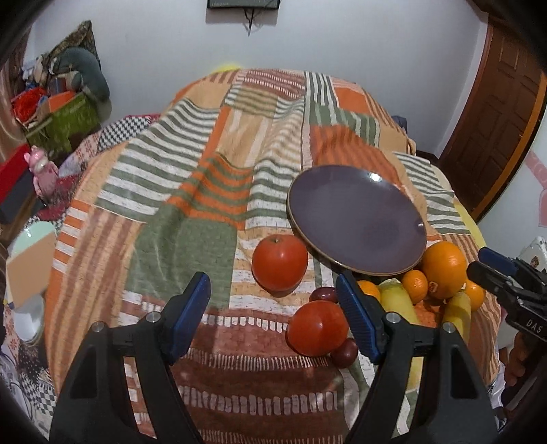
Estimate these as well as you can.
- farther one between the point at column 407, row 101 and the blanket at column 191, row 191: point at column 407, row 101
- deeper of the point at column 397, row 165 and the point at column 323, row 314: point at column 397, row 165
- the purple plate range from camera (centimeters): 25.2
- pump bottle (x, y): Pump bottle not visible
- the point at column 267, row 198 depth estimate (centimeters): 24.9
